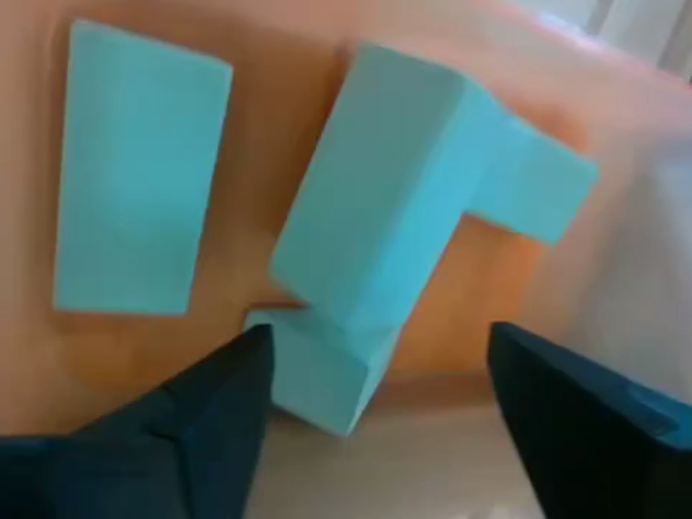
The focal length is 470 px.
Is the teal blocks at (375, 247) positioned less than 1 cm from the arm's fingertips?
no
